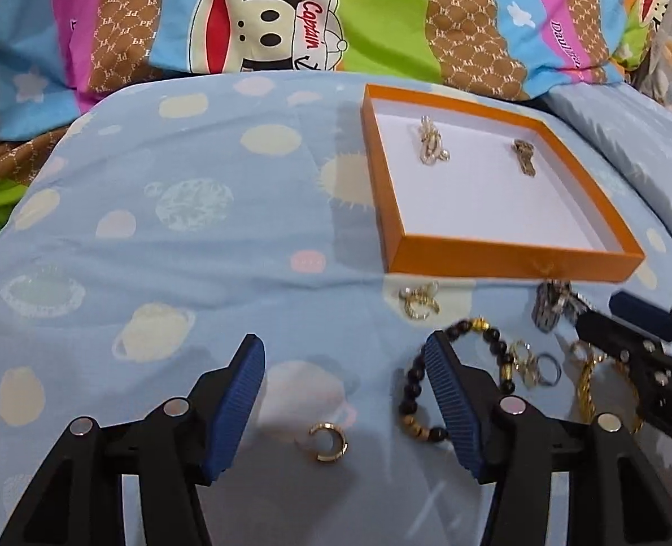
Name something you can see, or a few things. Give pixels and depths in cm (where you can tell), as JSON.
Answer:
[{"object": "orange tray", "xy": [513, 268], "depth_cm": 19.0}, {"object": "light blue dotted bed sheet", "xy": [174, 248], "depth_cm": 18.4}, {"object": "silver watch", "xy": [552, 305], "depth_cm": 17.9}, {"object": "gold hoop", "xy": [329, 441]}, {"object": "small gold band", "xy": [525, 158]}, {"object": "black bead bracelet", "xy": [414, 389]}]

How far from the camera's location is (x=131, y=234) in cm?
18.7

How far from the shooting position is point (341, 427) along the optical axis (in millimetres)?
139

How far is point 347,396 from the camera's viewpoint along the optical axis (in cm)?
14.8

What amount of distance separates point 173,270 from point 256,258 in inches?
1.87

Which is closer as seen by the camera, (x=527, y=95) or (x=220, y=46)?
(x=220, y=46)

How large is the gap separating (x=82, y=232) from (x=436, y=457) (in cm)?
23.9

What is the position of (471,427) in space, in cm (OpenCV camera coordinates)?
(3.2, 3.8, 7.4)

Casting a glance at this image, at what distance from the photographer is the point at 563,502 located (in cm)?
11.4

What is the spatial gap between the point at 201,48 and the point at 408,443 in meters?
0.48

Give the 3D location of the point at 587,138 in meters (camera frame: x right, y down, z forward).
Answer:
(0.372, -0.192, 0.385)

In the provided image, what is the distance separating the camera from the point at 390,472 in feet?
0.42

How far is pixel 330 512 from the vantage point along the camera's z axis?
0.379 feet

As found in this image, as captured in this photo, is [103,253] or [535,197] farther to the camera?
[535,197]

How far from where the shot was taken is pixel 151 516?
4.4cm

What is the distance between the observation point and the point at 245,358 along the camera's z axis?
0.337ft

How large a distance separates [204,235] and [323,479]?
0.15 m

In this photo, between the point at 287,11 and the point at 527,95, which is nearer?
the point at 287,11
